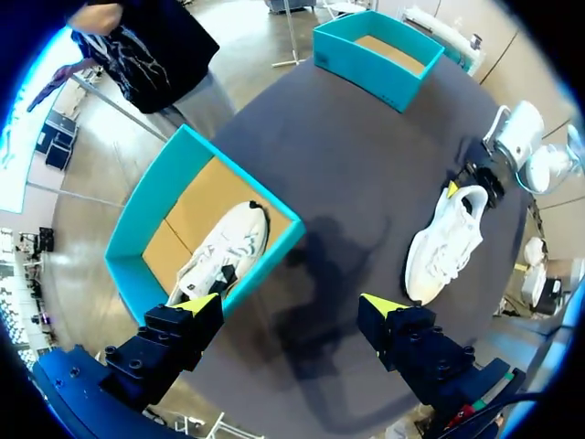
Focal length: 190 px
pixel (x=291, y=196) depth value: 0.402 m.
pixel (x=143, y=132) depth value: 1.486 m.
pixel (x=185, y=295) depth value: 0.343 m.
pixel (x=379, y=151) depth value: 0.391 m.
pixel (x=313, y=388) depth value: 0.345 m.
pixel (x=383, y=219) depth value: 0.375 m.
